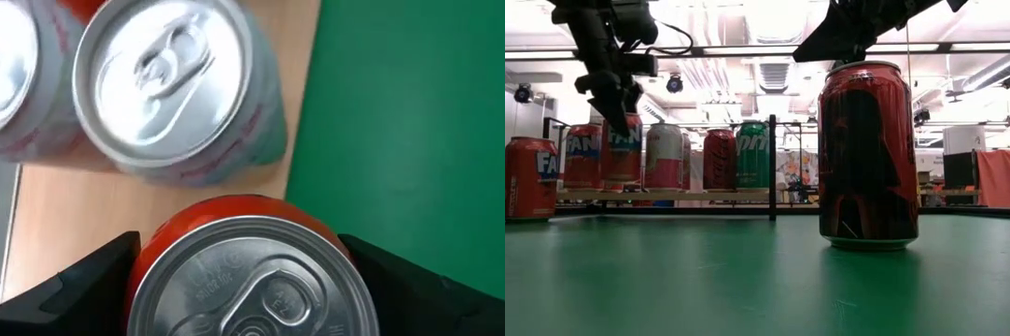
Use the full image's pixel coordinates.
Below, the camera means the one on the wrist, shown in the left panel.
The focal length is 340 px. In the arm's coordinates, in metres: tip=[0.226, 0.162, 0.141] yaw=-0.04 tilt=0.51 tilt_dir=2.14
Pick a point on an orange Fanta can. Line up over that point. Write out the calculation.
Orange Fanta can: at (251, 300)
Going straight down, the gripper lands at: (238, 247)
Gap right in the picture ≈ 0.010 m
Gap up in the picture ≈ -0.008 m
Picture right, in the arm's axes = (cos(yaw), sin(yaw)) = (cos(-0.04), sin(-0.04)) = (0.999, -0.040)
Picture up, in the arm's axes = (-sin(yaw), cos(yaw)) = (0.040, 0.999)
Move = gap right × picture right + gap up × picture up = 0.010 × (0.999, -0.040) + (-0.008) × (0.040, 0.999) = (0.010, -0.008) m
Target = tip + move = (0.226, 0.162) + (0.010, -0.008) = (0.236, 0.154) m
Distance to move = √(0.010² + (-0.008)²) = 0.013 m
Lined up before the move (within 0.02 m)? 0.013 < 0.02, so yes
